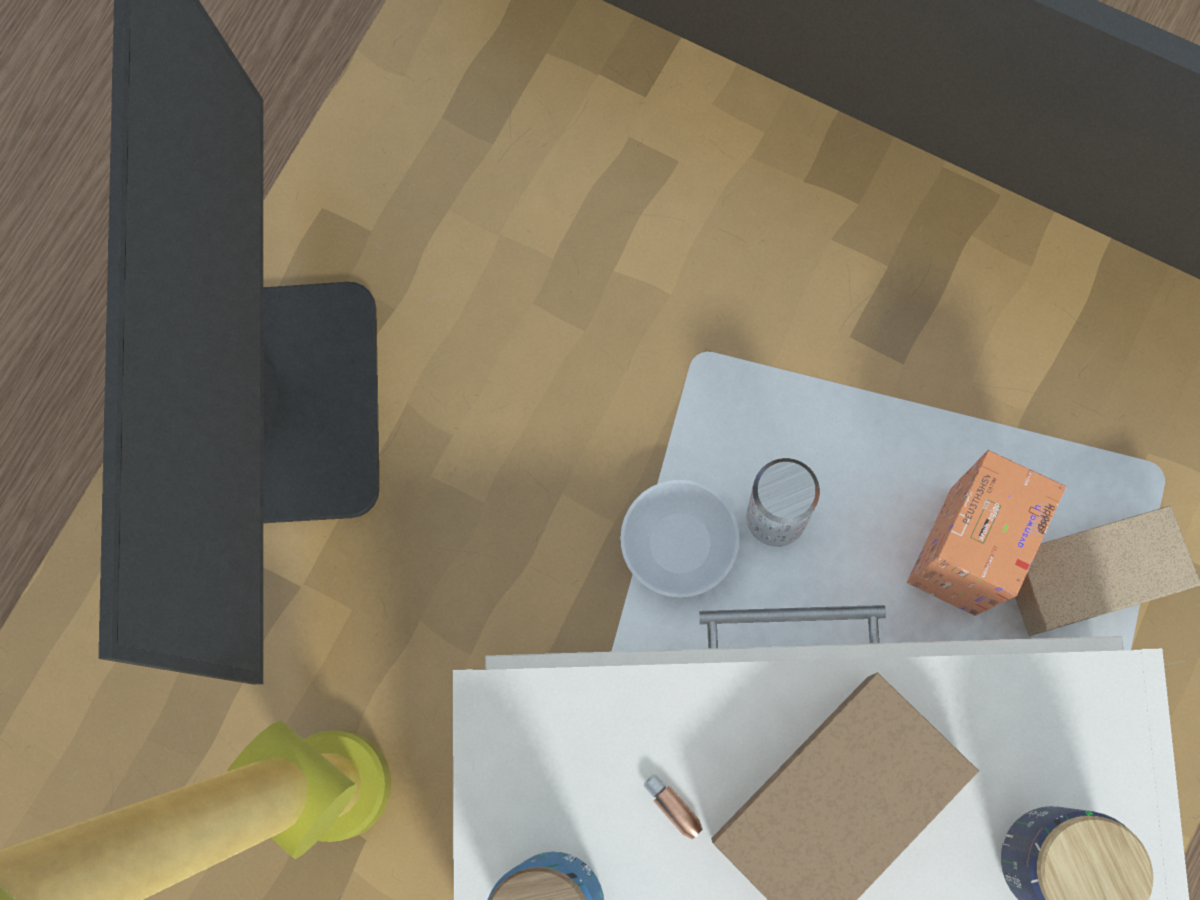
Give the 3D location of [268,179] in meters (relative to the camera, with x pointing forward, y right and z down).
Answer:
(2.363, -0.542, -0.443)

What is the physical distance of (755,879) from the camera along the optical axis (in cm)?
98.6

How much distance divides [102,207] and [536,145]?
1271 mm

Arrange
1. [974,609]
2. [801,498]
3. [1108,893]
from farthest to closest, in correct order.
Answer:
1. [974,609]
2. [801,498]
3. [1108,893]

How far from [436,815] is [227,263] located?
19.43 inches

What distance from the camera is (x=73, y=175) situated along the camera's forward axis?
238.6cm

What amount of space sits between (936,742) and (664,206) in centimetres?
57.1

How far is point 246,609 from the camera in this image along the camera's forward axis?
3.750 feet

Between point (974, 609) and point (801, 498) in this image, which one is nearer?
point (801, 498)

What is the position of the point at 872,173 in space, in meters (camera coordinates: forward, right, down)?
(1.330, 0.251, -0.255)

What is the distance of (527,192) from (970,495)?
508mm

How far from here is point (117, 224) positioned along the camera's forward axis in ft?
3.036

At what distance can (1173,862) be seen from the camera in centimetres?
103.0

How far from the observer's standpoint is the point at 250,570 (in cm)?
116.0

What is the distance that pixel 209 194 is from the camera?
1113 millimetres

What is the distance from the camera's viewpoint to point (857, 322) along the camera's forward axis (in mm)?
1301

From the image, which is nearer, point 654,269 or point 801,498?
point 801,498

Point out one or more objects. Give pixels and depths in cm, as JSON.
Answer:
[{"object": "box", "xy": [986, 534], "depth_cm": 109.3}, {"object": "bowl", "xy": [680, 538], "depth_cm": 126.6}]
